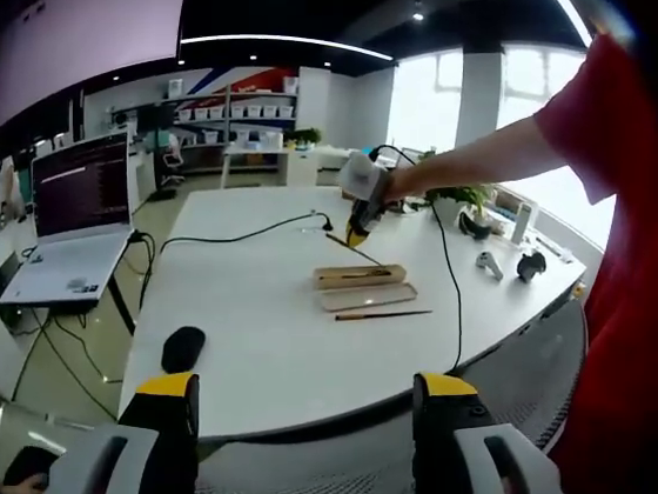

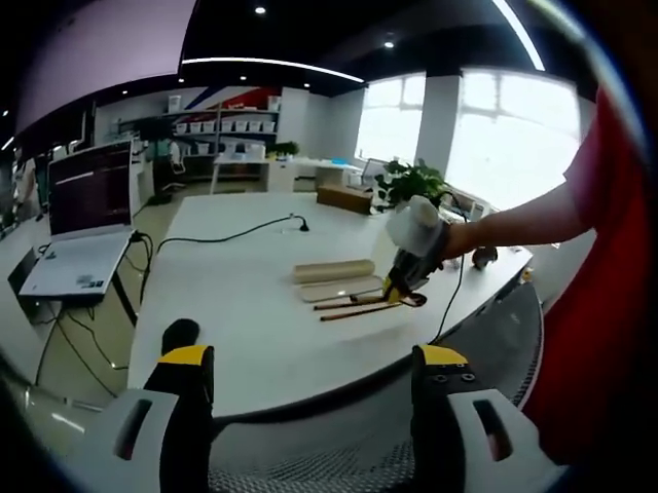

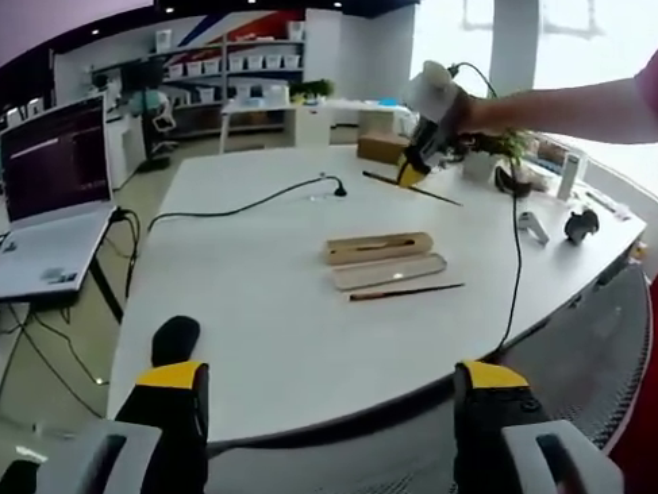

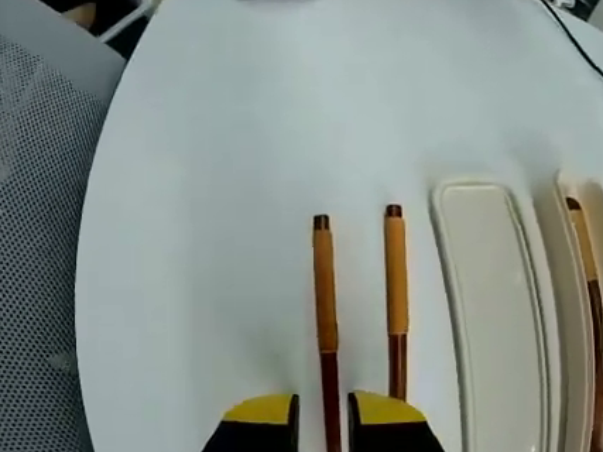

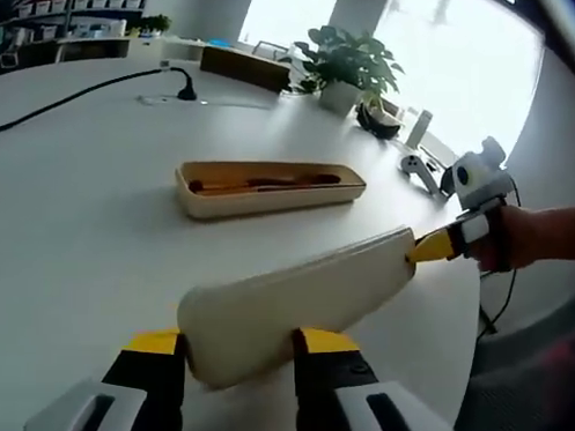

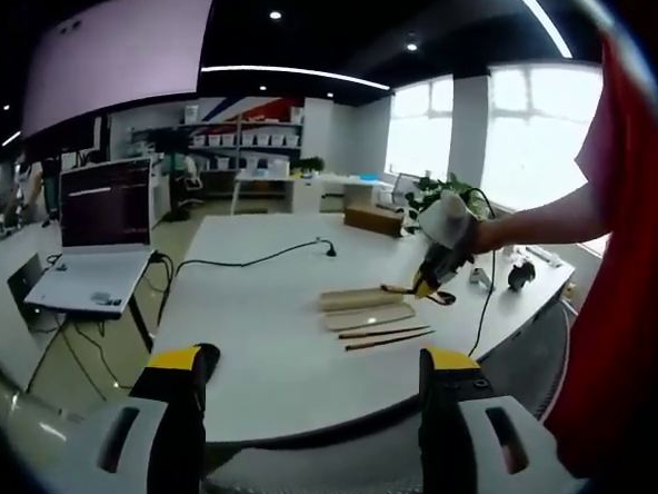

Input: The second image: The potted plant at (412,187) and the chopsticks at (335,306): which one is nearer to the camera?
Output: The nearer to the camera, of the potted plant at (412,187) and the chopsticks at (335,306), is the chopsticks.
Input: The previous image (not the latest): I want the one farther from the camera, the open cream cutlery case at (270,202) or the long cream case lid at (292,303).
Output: Checking the open cream cutlery case at (270,202) against the long cream case lid at (292,303), the farther from the camera turns out to be the open cream cutlery case.
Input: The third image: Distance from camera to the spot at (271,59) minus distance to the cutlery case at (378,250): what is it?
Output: How much farther the spot at (271,59) is than the cutlery case at (378,250) from the camera: 4121 mm.
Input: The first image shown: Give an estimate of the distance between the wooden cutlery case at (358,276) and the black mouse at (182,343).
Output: Taking depth into account, the wooden cutlery case at (358,276) and the black mouse at (182,343) are 412 mm apart.
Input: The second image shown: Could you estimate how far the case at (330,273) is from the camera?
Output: In camera coordinates, the case at (330,273) has a depth of 576 mm.
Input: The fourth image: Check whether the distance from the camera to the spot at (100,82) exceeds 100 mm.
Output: Yes.
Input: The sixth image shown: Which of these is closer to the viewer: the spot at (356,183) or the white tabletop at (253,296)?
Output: Of the spot at (356,183) and the white tabletop at (253,296), the one in front from the camera's view is the white tabletop at (253,296).
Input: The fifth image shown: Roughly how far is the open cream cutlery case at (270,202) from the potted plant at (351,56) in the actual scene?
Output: The potted plant at (351,56) lies at a distance from the open cream cutlery case at (270,202) of about 817 mm.
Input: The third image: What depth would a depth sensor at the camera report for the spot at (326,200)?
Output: The camera is separated from the spot at (326,200) by 803 mm.
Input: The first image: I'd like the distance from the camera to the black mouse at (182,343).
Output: Relative to the camera, the black mouse at (182,343) sits at a depth of 330 mm.
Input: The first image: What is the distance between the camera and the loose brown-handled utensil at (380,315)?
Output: The camera is separated from the loose brown-handled utensil at (380,315) by 498 mm.
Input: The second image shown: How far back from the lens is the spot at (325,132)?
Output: The distance from the camera to the spot at (325,132) comes out to 5416 mm.
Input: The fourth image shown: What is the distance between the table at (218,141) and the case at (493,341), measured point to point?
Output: Straight-line distance, the table at (218,141) to the case at (493,341): 187 mm.
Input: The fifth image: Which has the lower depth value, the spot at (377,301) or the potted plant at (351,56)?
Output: Comparing the spot at (377,301) and the potted plant at (351,56), the smaller distance from the camera belongs to the spot at (377,301).
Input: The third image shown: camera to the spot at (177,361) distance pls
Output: Along the camera's viewing axis, the spot at (177,361) is 334 mm out.
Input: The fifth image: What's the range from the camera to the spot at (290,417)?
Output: Measured from the camera, the spot at (290,417) is 100 mm away.
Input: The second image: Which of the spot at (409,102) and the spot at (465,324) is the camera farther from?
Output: Between the spot at (409,102) and the spot at (465,324), the object deeper in the scene is the spot at (409,102).
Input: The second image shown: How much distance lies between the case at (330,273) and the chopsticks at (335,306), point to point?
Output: The real-world distance between the case at (330,273) and the chopsticks at (335,306) is approximately 112 mm.
